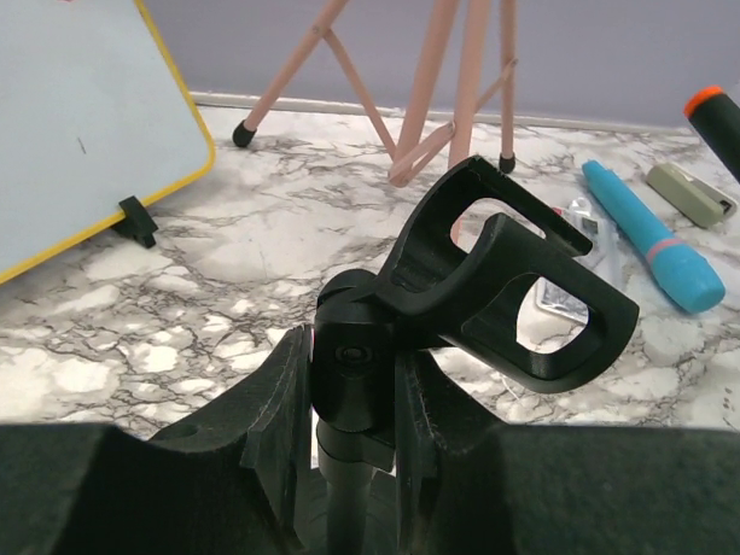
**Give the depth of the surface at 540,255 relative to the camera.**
8.8 cm.

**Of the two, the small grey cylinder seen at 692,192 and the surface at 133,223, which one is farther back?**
The small grey cylinder seen at 692,192.

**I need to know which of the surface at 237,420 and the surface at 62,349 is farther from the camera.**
The surface at 62,349.

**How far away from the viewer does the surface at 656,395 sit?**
36.5 cm.

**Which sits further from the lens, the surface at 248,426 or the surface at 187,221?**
The surface at 187,221.

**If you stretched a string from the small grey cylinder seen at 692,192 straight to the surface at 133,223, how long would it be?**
61.0 cm.

